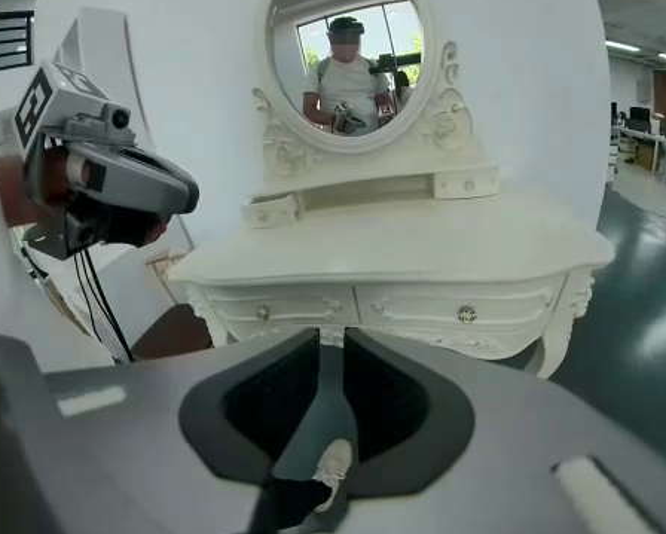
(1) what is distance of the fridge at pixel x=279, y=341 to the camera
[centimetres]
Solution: not found
